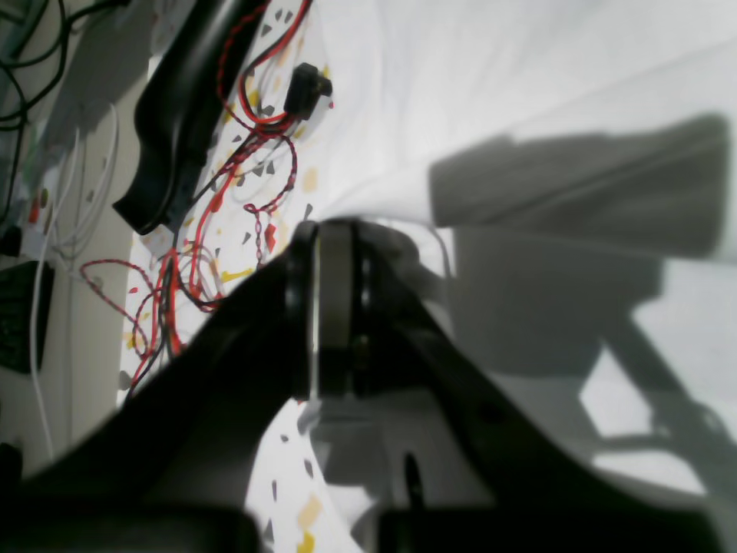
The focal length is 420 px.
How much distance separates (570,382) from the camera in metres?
0.121

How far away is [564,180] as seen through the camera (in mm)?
127

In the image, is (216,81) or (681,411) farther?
(216,81)

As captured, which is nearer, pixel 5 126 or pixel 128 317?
pixel 128 317

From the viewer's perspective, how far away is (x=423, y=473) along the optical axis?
7.3cm

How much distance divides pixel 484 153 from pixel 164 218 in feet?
0.735

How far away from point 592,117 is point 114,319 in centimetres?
36.9

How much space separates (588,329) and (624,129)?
55mm

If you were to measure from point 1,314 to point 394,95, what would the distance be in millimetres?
636

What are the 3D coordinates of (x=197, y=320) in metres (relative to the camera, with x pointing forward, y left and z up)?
(0.253, 0.107, -0.028)

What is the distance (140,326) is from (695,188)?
331 mm

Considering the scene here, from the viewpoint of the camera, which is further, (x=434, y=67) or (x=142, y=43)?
(x=142, y=43)

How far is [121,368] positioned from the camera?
0.319 meters

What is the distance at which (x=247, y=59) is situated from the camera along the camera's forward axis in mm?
267

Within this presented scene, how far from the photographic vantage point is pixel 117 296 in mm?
351

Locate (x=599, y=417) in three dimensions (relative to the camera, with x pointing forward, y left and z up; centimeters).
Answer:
(11.5, -6.1, -3.7)

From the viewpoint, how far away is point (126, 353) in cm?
31.8

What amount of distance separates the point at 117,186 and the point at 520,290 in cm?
41.2

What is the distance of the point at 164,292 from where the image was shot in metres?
0.290

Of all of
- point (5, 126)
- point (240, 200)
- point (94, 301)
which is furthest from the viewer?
point (5, 126)

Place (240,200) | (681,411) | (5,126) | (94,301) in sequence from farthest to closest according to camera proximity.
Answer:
(5,126), (94,301), (240,200), (681,411)

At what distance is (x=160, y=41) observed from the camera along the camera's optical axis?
0.380 meters

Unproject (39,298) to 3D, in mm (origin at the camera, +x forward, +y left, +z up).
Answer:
(471, 401, -27)
